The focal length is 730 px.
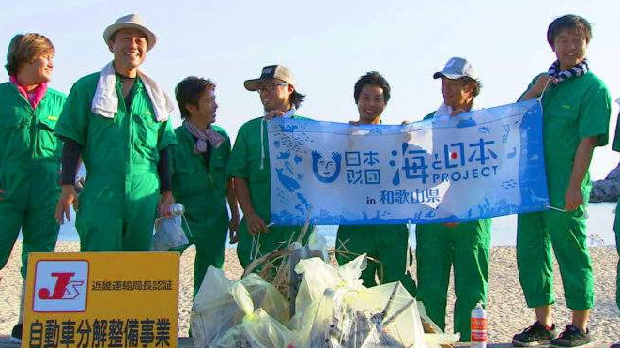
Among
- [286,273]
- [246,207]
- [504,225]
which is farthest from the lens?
[504,225]

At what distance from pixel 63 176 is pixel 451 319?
745 centimetres

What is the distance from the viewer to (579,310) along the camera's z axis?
200 inches

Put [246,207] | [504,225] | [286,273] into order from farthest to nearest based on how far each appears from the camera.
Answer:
[504,225] > [246,207] > [286,273]

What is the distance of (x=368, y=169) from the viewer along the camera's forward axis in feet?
18.9

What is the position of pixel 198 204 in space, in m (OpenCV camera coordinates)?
(-0.86, 0.23, 5.72)

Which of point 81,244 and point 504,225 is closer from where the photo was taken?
point 81,244

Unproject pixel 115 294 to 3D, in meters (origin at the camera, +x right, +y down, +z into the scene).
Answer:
(-1.27, 0.79, 4.83)

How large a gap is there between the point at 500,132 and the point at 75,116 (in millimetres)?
3087

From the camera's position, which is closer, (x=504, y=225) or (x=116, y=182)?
(x=116, y=182)

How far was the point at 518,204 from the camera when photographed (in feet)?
17.3

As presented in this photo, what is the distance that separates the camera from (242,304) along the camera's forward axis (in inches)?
163

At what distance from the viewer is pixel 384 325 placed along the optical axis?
142 inches

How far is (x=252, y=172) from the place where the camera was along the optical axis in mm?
5700

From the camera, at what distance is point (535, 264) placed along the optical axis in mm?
5181

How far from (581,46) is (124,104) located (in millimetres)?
3238

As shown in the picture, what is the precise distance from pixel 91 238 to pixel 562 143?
11.0 ft

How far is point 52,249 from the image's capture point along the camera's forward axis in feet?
18.2

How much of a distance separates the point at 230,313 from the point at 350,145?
195cm

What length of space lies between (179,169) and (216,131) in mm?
460

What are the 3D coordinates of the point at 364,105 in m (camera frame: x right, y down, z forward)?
(0.43, -0.54, 5.80)

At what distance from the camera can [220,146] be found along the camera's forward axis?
5842 millimetres

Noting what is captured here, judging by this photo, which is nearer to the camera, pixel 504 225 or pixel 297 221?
pixel 297 221
